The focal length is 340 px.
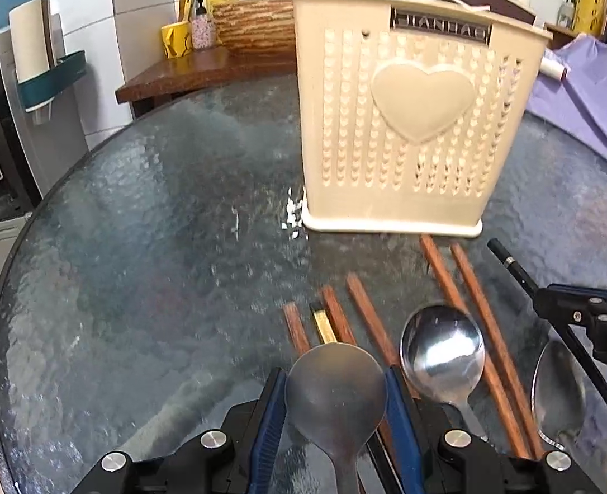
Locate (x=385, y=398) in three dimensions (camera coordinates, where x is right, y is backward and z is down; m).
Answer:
(0.026, -0.102, 0.049)

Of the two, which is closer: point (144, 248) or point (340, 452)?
point (340, 452)

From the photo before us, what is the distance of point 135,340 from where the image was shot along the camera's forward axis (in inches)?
7.01

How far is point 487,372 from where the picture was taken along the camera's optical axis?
0.482ft

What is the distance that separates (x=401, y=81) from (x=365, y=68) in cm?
2.0

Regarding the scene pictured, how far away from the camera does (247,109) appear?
43.3 cm

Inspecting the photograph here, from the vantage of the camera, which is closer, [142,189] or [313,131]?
[313,131]

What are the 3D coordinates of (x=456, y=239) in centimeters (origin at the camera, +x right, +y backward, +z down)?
(10.9, -22.9, -0.7)

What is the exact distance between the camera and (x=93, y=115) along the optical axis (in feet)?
2.413

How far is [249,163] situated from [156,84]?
0.518 m

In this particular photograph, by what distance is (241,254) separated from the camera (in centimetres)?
22.6

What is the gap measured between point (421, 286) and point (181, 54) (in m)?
0.982

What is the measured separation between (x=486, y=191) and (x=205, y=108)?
39.4 cm

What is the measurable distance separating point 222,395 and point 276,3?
2.315 feet

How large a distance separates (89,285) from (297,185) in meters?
0.182

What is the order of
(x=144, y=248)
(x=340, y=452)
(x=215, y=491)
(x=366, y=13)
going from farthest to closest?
(x=144, y=248)
(x=366, y=13)
(x=340, y=452)
(x=215, y=491)

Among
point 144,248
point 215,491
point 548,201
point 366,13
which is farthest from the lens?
point 548,201

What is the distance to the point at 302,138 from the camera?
0.648 feet

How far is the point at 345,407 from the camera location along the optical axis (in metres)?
0.101

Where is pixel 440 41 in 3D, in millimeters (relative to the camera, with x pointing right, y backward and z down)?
(65, -142, -107)

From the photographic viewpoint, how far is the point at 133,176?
0.318 m

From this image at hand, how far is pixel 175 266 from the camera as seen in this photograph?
0.724 ft

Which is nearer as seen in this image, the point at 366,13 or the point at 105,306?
the point at 366,13
